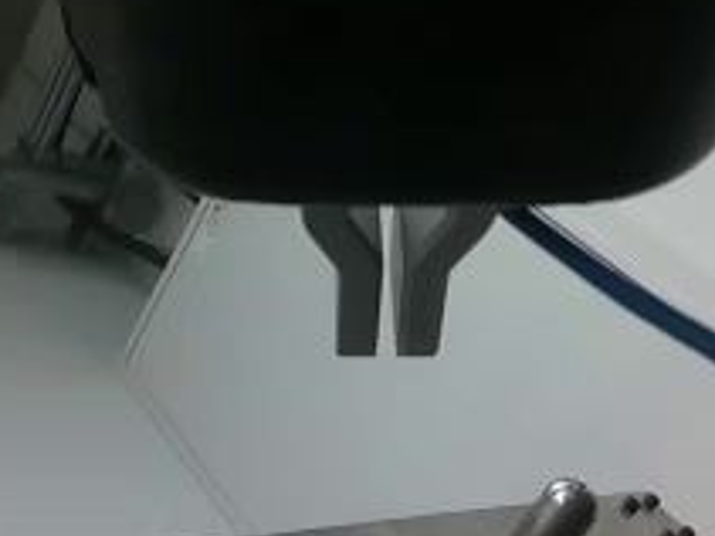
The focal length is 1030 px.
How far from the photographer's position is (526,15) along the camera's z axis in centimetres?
7.6

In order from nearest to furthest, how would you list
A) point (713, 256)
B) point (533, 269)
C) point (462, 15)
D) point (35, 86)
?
1. point (462, 15)
2. point (533, 269)
3. point (713, 256)
4. point (35, 86)

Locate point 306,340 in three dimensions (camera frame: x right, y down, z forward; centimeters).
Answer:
(-7.6, 10.9, 153.2)

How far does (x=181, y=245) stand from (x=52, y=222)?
484mm

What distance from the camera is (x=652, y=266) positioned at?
130.4 cm

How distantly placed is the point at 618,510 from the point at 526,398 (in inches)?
24.74

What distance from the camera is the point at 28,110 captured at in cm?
250.9

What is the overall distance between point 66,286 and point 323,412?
0.693 m

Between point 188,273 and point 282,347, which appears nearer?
point 282,347

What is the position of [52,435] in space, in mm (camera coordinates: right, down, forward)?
(-456, 251, 1519)

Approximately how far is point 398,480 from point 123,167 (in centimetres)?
100.4

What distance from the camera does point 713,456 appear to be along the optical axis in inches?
44.23

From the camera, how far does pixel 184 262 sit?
1737 mm

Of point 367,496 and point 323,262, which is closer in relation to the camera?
point 367,496

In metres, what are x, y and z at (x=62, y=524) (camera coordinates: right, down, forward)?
(-0.395, 0.343, 1.360)

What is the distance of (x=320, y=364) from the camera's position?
1511 millimetres

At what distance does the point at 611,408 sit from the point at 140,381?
2.896 feet

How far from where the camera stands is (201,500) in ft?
5.179

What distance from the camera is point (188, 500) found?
1.561m

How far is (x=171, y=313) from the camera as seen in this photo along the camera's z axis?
5.726ft

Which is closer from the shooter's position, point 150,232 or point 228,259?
point 228,259

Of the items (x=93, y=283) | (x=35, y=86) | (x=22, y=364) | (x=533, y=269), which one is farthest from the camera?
(x=35, y=86)

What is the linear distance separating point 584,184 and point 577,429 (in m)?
1.186
